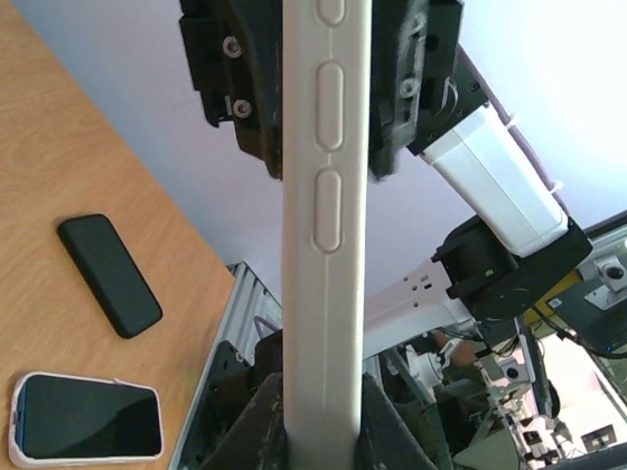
pixel [432, 8] or pixel [245, 288] farther away ... pixel [245, 288]
depth at pixel [221, 13] (mm) ... 136
direct distance pixel [148, 54]–pixel [76, 88] (mm) ... 115
proximity winner pixel [63, 169] vs pixel [76, 88] ... pixel [63, 169]
pixel [288, 132] vs pixel [148, 54] closest ... pixel [288, 132]
